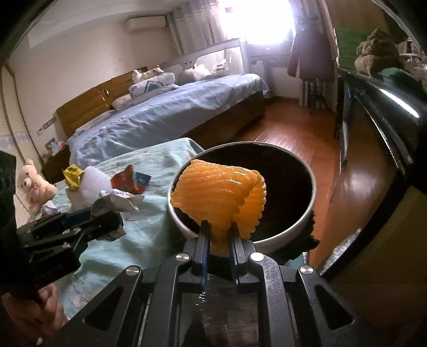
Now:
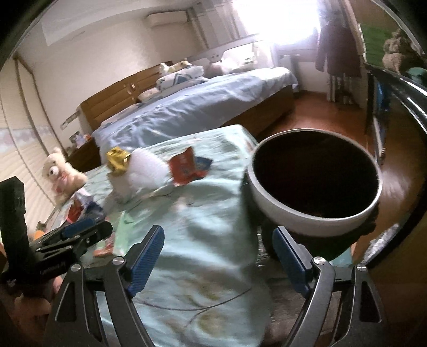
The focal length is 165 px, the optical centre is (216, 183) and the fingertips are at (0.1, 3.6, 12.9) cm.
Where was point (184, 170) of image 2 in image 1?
[125, 187]
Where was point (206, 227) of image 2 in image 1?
[134, 240]
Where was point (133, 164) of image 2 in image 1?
[84, 182]
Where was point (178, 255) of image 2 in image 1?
[111, 263]
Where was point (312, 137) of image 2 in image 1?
[250, 149]
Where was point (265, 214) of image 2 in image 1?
[180, 229]
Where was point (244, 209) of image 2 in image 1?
[166, 225]
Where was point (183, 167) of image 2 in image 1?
[124, 184]
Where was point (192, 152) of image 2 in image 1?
[132, 169]
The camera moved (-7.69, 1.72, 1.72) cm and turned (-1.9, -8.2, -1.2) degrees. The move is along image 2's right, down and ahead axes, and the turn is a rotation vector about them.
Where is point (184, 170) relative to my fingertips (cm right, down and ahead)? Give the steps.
In image 1: (125, 187)
Lens distortion: too large to triangulate
Depth ≈ 28.4 cm
Right of the camera = (x − centre x) × depth ÷ focal length = (184 − 216) × 28.4 ÷ 165 = -5.5 cm
Down from the camera = (y − centre y) × depth ÷ focal length = (170 − 183) × 28.4 ÷ 165 = -2.2 cm
Offset = (right, down, depth) − fingertips = (-5.5, -2.2, 28.4) − (0.1, 3.6, 12.9) = (-5.6, -5.8, 15.5) cm
Between the fingers? no
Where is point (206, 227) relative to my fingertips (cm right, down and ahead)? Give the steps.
In image 1: (134, 240)
Lens distortion: too large to triangulate
Depth ≈ 20.7 cm
Right of the camera = (x − centre x) × depth ÷ focal length = (206 − 216) × 20.7 ÷ 165 = -1.3 cm
Down from the camera = (y − centre y) × depth ÷ focal length = (227 − 183) × 20.7 ÷ 165 = 5.5 cm
Offset = (right, down, depth) − fingertips = (-1.3, 5.5, 20.7) − (0.1, 3.6, 12.9) = (-1.4, 1.9, 7.8) cm
Between the fingers? no
